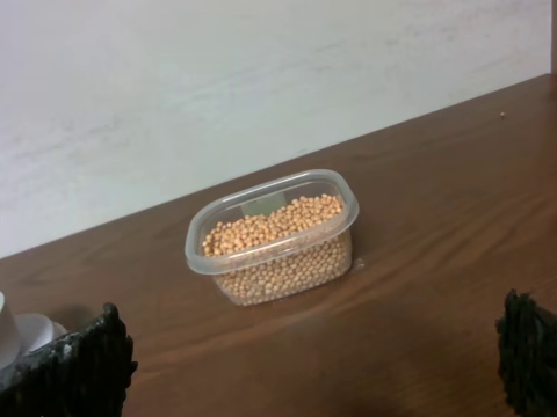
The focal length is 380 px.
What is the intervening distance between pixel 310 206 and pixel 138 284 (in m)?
0.23

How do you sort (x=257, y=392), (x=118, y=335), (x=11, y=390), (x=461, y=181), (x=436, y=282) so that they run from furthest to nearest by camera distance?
(x=461, y=181), (x=436, y=282), (x=257, y=392), (x=118, y=335), (x=11, y=390)

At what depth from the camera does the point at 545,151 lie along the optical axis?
424 millimetres

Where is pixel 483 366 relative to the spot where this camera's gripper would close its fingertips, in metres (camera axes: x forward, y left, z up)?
(0.145, -0.129, -0.071)

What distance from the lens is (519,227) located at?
1.100 ft

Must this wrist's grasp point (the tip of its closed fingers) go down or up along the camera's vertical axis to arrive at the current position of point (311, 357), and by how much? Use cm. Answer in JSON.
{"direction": "down", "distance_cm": 8.2}

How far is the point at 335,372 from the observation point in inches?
10.79

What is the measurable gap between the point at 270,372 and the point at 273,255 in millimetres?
91

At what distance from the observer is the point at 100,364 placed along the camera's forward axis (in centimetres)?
8.8

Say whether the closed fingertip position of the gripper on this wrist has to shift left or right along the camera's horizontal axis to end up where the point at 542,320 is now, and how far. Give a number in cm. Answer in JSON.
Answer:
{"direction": "right", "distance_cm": 4.7}

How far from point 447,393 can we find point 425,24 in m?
0.54

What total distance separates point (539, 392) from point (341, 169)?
487mm

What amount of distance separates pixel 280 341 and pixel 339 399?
7.4cm

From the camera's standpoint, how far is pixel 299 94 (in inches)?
23.07

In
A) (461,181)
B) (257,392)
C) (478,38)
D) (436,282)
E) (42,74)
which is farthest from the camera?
(478,38)

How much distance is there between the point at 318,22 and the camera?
54.4 cm

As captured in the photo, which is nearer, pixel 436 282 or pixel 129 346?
pixel 129 346

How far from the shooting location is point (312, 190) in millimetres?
398

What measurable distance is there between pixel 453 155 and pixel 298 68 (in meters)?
0.26

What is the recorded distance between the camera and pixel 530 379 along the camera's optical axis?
7.1 cm

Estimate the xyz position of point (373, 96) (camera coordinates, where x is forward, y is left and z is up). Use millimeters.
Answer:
(604, -155, 183)

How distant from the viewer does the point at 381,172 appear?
0.50 metres

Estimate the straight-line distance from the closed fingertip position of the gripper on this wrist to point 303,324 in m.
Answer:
0.24

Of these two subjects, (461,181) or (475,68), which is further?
(475,68)

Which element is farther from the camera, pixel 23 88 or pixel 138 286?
pixel 23 88

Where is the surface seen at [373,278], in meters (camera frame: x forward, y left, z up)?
(0.341, -0.087, -0.064)

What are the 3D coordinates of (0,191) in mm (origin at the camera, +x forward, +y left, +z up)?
(589, 414, 25)
